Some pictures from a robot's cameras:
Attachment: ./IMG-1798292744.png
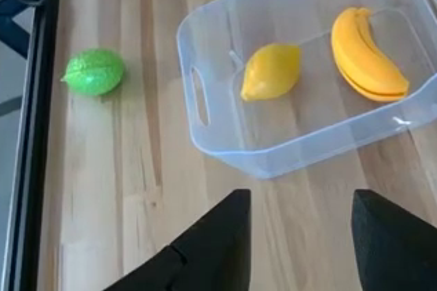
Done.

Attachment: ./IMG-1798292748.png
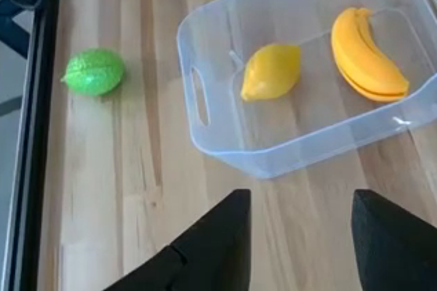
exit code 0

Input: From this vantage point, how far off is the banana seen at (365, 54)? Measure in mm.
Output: 341 mm.
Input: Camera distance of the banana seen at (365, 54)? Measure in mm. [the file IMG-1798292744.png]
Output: 341 mm.
